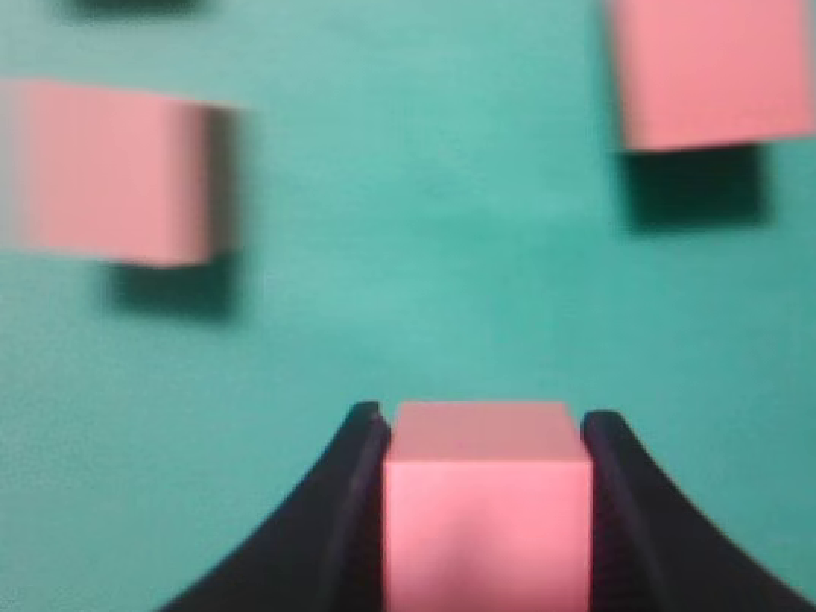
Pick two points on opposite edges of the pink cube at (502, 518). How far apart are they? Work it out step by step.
Actual size: about 2.9 cm
Opposite edges: (385, 518), (591, 518)
Apparent size = 591 - 385 = 206 px
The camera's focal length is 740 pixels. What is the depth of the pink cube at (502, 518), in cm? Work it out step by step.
Distance from the camera = focal length * actual size / apparent size = 740 * 2.9 / 206 = 10.4 cm
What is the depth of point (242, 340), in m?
0.169
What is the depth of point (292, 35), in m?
0.159
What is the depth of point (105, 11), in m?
0.161
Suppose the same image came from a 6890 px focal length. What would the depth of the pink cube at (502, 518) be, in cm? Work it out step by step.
Distance from the camera = focal length * actual size / apparent size = 6890 * 2.9 / 206 = 97.0 cm
